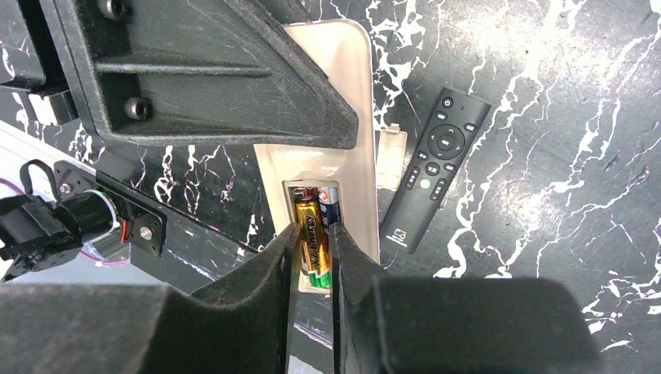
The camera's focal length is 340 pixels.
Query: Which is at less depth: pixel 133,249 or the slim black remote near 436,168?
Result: slim black remote near 436,168
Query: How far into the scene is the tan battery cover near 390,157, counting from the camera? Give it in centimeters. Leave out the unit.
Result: 31.1
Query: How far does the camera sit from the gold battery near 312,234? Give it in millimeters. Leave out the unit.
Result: 147
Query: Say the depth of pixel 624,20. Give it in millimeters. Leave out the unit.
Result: 226
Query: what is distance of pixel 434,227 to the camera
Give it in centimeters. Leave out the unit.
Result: 32.0
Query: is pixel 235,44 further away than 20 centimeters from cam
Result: no
